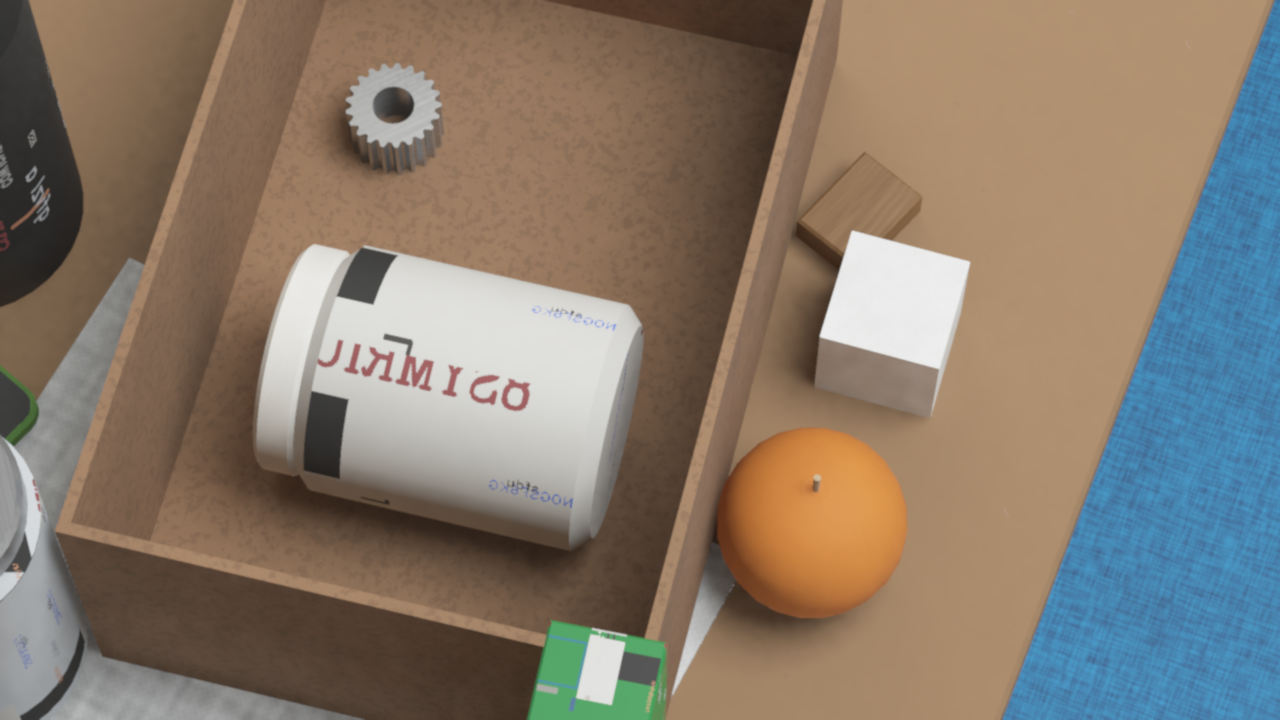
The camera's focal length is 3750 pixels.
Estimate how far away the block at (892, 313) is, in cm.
142.1
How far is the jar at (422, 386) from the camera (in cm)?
134.4
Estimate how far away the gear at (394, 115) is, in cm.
139.3
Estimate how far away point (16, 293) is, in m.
1.389
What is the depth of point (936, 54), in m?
1.437
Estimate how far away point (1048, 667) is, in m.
2.023
